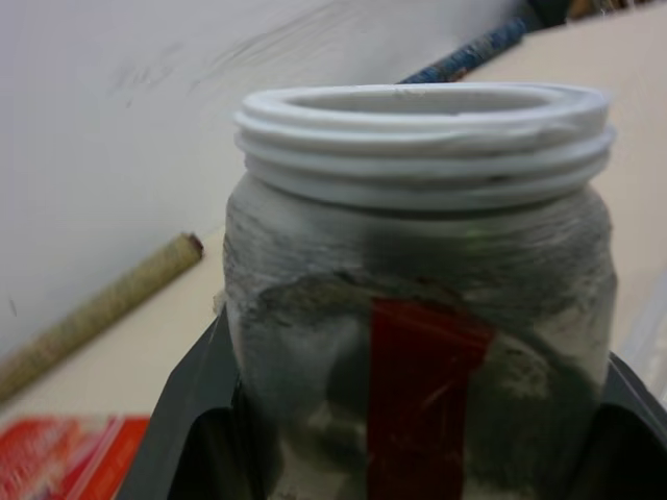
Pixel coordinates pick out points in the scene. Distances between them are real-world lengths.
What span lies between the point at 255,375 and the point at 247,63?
668 mm

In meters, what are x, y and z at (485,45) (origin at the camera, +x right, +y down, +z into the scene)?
(0.262, -0.355, 0.707)

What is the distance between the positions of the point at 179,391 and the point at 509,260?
55 millimetres

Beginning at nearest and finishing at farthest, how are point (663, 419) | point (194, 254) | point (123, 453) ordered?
1. point (663, 419)
2. point (123, 453)
3. point (194, 254)

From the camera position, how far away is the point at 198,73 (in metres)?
0.597

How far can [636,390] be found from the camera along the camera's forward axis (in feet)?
0.208

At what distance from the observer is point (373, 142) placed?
0.063 metres

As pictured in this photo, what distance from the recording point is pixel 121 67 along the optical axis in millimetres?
537

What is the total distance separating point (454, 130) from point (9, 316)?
0.603 metres

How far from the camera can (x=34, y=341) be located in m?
0.488

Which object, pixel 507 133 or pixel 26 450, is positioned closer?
pixel 507 133

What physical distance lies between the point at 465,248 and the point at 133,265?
22.74 inches

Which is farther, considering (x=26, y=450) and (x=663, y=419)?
(x=26, y=450)

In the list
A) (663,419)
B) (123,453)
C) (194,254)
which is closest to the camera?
(663,419)

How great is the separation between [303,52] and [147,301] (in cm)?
47.8

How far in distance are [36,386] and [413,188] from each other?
0.547 metres

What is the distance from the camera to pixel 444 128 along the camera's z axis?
6.4cm

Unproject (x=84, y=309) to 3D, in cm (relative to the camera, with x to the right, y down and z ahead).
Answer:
(-30.9, 7.5, 50.3)

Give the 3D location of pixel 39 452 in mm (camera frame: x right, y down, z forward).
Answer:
(-265, 183, 362)

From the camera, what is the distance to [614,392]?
0.064 m

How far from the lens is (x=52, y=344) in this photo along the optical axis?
0.473 metres

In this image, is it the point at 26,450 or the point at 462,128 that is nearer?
the point at 462,128

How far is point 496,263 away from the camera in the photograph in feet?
0.208
